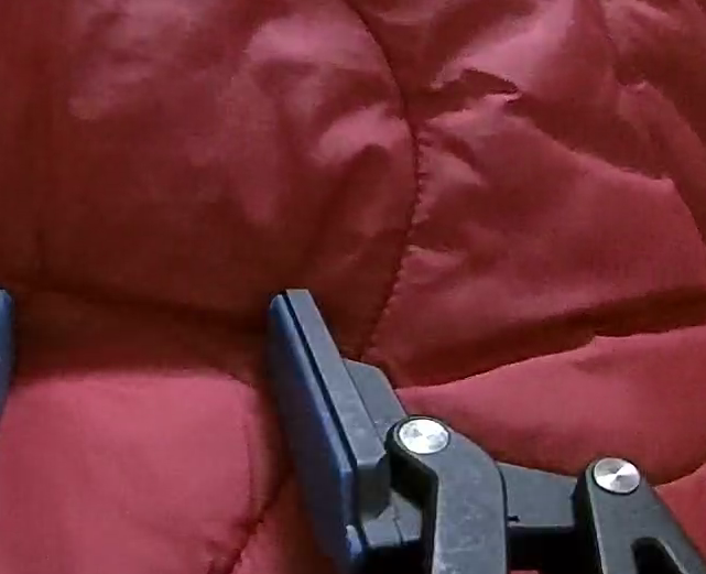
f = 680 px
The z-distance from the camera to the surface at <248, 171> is 5 inches.
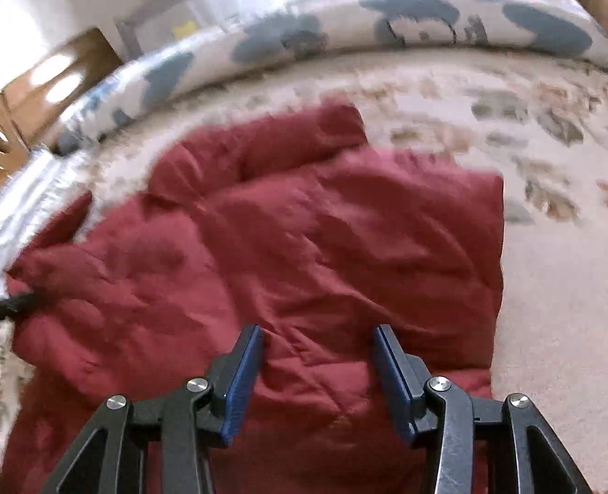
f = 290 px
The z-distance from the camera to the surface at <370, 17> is 18 inches.
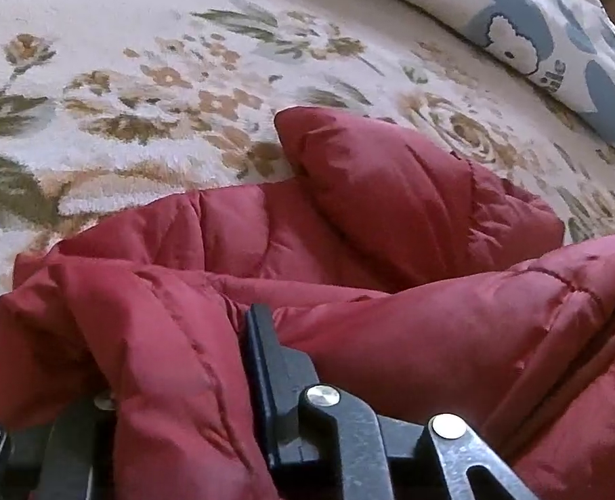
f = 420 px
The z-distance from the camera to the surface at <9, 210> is 7 inches.
